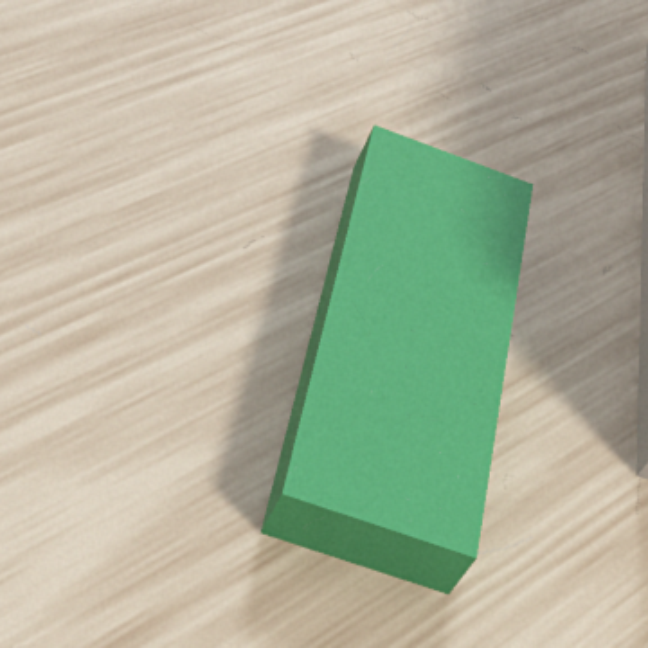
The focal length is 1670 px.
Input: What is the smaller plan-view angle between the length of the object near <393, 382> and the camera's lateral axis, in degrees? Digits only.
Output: 79
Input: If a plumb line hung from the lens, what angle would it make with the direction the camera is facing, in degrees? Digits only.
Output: 40
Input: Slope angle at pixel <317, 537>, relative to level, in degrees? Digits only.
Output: 90
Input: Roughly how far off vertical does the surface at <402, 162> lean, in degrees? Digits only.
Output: 90
